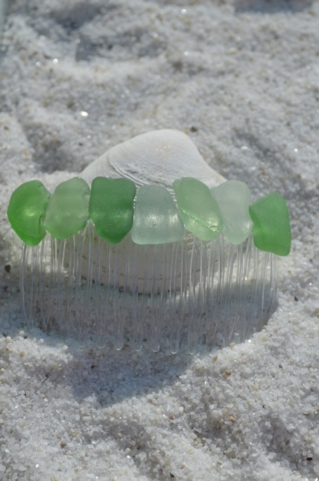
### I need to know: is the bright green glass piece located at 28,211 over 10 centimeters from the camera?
yes

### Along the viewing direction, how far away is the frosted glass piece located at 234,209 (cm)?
27.5 centimeters

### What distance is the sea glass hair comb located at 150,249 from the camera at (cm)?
27.7 centimeters

